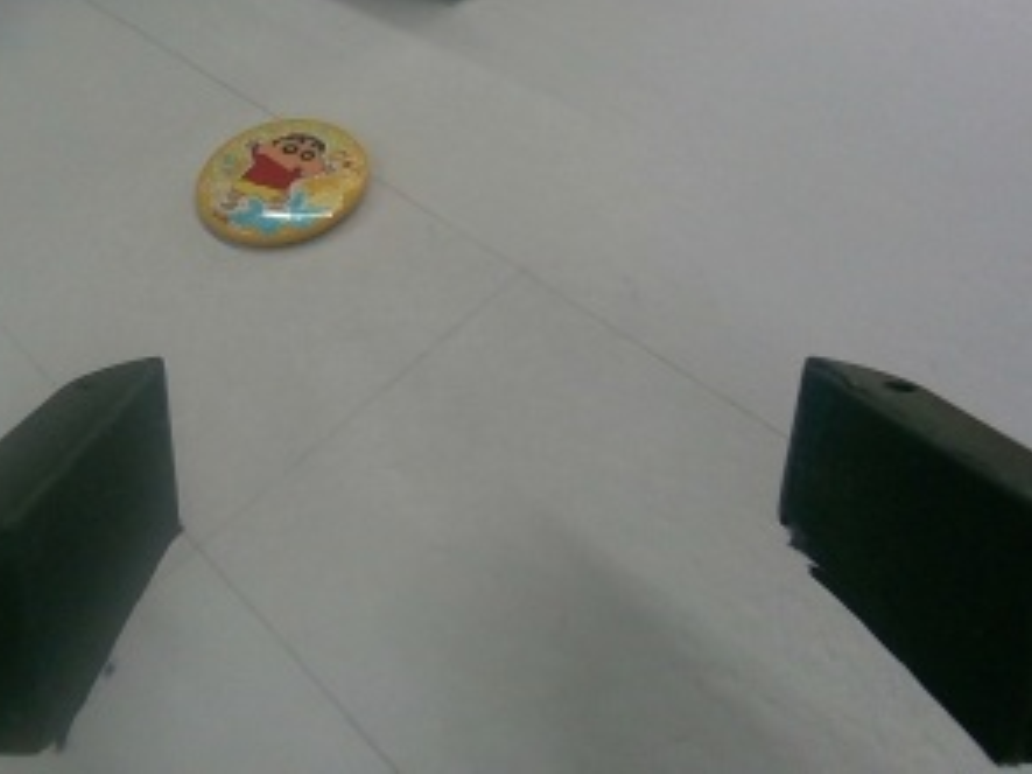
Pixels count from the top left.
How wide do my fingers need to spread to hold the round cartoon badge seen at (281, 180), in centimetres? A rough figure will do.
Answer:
4
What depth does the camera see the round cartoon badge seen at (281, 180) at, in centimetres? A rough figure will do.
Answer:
19
